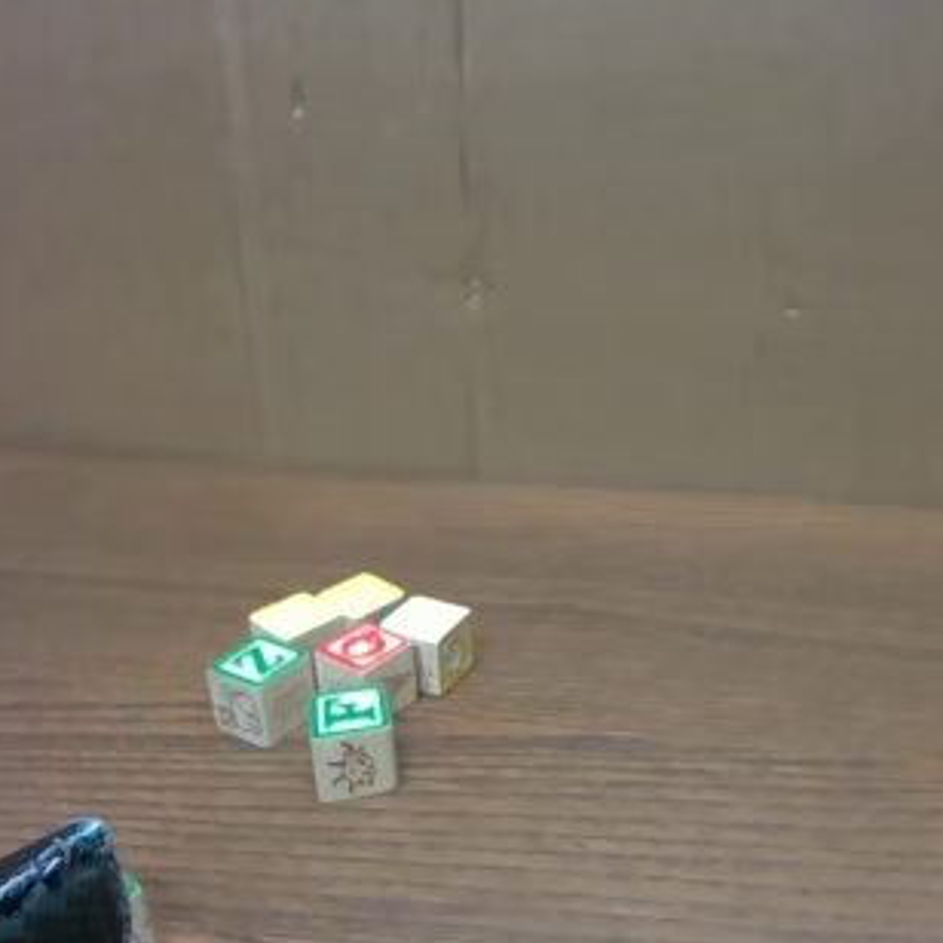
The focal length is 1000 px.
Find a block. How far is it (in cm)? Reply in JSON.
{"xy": [427, 619], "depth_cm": 44.1}
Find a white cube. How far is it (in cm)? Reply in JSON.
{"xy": [261, 675], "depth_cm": 39.9}
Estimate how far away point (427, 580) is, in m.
0.537
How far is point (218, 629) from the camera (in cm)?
48.9
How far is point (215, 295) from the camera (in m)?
0.644
